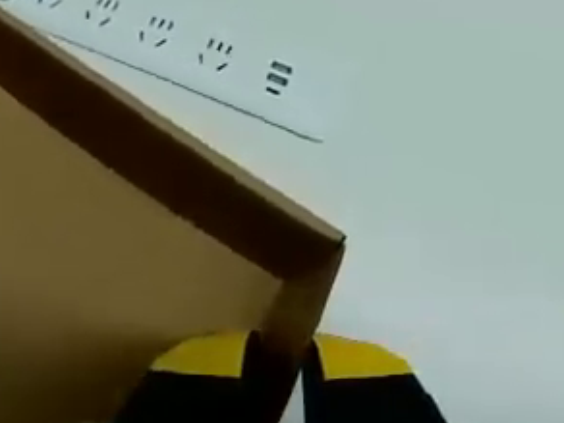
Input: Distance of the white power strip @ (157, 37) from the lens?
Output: 23.0 centimetres.
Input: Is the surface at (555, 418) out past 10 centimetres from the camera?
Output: Yes.
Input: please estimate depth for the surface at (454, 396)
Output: 21.4 centimetres.
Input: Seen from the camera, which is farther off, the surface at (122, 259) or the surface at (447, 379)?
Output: The surface at (447, 379).
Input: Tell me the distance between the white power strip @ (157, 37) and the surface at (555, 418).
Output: 38.7 centimetres.
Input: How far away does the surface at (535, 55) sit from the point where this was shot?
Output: 30.5 centimetres.
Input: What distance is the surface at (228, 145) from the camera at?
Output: 22.2 centimetres.
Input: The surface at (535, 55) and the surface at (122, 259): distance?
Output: 37.2 centimetres.
